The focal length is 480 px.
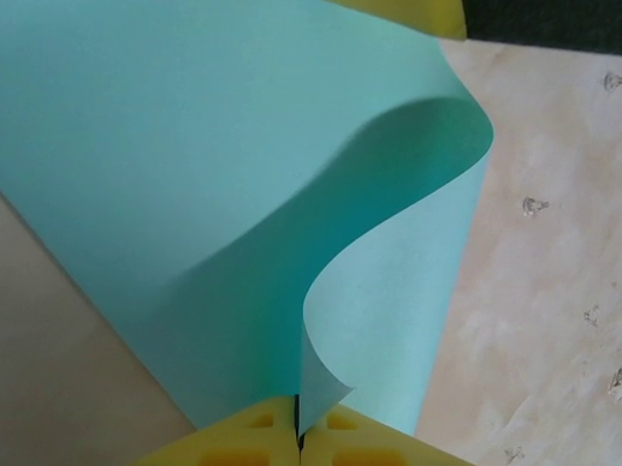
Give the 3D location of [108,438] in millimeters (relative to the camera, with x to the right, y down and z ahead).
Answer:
(-38, 39, 86)

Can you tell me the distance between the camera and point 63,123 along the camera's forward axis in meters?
0.076

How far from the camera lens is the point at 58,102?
7.6 centimetres

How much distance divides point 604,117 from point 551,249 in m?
0.047

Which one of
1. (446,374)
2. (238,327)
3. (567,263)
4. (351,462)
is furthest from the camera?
(567,263)

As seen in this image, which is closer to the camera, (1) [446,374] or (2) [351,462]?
(2) [351,462]

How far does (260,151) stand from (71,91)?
35 millimetres

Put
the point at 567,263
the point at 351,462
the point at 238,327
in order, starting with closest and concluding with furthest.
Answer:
1. the point at 351,462
2. the point at 238,327
3. the point at 567,263

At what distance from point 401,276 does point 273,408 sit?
39mm

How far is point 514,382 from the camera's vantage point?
149 millimetres

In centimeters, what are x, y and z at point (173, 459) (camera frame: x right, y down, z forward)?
(-2.0, 3.2, 6.5)

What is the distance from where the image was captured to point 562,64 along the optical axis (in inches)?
5.56

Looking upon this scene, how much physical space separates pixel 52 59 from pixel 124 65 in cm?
1.1

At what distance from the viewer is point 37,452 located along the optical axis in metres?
0.080

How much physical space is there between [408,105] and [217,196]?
0.167 feet

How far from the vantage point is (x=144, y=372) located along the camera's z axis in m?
0.088

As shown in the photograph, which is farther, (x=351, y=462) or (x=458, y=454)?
(x=458, y=454)

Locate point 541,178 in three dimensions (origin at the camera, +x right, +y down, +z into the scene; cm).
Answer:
(6.9, -1.6, 14.3)

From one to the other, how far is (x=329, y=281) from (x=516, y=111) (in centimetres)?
7.9

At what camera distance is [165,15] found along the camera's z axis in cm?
8.3

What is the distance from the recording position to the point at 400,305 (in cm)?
10.3

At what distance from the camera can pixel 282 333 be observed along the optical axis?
0.102m

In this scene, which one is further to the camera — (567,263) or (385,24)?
(567,263)
